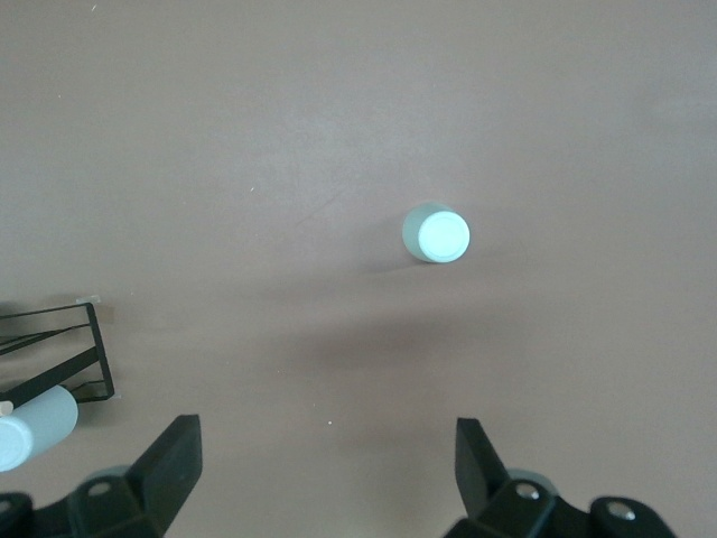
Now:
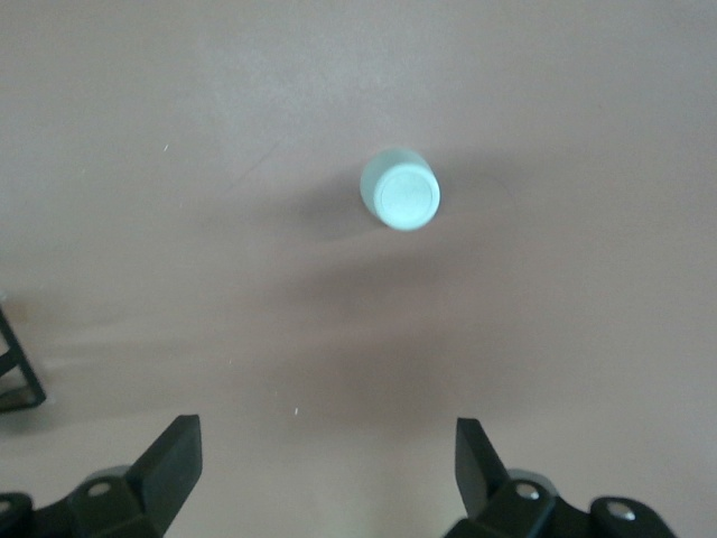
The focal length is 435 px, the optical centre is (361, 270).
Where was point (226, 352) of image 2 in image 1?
[276, 363]
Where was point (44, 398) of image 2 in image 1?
[114, 393]
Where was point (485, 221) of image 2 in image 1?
[502, 265]
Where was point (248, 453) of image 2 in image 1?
[282, 461]
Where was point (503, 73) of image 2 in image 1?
[519, 151]
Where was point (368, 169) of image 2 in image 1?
[411, 216]
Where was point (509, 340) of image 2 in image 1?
[519, 370]
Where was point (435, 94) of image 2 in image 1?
[466, 163]
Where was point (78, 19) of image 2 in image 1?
[203, 92]
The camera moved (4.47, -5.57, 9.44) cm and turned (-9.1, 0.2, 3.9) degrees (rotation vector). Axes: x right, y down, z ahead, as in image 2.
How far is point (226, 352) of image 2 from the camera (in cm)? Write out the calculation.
Same point in image 1: (276, 363)
Lens distortion: small
Without the rotation = (276, 363) rotated by (9.1, -0.2, -3.9) degrees = (280, 298)
Parallax in x = 280 − 226 = 54 px
Pixels from centre = 280 − 361 = -81 px
Depth = (focal length × move right − pixels from centre × move ahead) ÷ parallax = (435 × 4.47 − (-81) × 9.44) ÷ 54 = (1944.45 − (-764.64)) ÷ 54 = 2709.09 ÷ 54 = 50.2 cm
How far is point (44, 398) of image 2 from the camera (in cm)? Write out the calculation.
Same point in image 1: (114, 393)
Lens distortion: small
Without the rotation = (114, 393) rotated by (9.1, -0.2, -3.9) degrees = (127, 337)
Parallax in x = 127 − 44 = 83 px
Pixels from centre = 127 − 361 = -234 px
Depth = (focal length × move right − pixels from centre × move ahead) ÷ parallax = (435 × 4.47 − (-234) × 9.44) ÷ 83 = (1944.45 − (-2208.96)) ÷ 83 = 4153.41 ÷ 83 = 50.0 cm
